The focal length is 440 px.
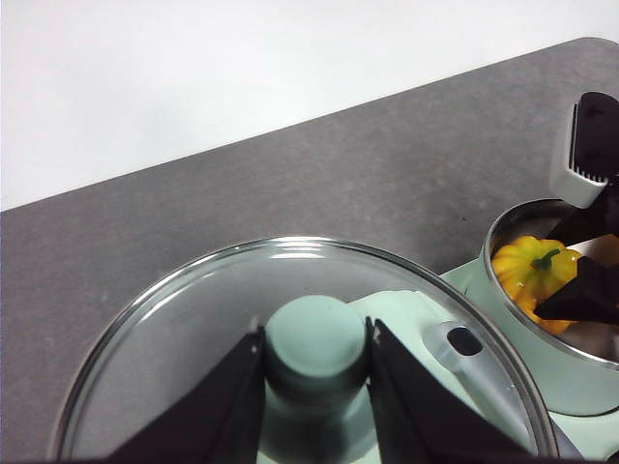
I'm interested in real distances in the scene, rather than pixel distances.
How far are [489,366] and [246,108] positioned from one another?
560mm

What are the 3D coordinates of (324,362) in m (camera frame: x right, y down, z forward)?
(0.002, 0.032, 0.107)

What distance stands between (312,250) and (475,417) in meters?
0.128

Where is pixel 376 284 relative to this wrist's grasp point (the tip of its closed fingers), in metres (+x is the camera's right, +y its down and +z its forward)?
(0.025, -0.007, 0.068)

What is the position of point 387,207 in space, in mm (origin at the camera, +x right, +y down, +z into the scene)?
(93, -33, 576)

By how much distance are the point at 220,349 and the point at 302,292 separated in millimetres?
41

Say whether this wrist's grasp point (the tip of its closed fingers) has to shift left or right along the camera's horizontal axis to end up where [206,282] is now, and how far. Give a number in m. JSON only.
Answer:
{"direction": "left", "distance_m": 0.047}

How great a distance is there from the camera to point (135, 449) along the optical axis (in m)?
0.069

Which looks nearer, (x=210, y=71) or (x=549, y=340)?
(x=549, y=340)

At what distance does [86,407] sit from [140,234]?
0.431m

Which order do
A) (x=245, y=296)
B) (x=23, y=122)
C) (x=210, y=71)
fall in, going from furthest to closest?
(x=210, y=71), (x=23, y=122), (x=245, y=296)

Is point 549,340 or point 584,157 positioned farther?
point 549,340

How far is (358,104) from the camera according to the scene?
0.743 m

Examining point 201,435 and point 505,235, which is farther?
point 505,235

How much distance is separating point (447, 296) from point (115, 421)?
0.435 feet

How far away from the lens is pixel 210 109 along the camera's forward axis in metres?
0.618

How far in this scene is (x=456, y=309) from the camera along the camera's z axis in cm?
18.1

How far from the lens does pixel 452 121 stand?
0.704 m

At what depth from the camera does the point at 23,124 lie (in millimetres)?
516

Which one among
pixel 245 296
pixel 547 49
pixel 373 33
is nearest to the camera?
pixel 245 296

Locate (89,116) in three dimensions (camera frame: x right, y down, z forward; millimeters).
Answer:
(-281, -143, 546)

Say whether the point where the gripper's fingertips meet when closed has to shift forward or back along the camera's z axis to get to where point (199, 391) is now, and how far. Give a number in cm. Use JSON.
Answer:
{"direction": "back", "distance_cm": 3.8}

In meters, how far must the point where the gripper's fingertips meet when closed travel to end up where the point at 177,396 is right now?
0.073

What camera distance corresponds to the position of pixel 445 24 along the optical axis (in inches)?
28.24

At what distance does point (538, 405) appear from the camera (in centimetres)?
15.0

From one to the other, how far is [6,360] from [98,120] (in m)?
0.295

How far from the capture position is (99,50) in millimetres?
501
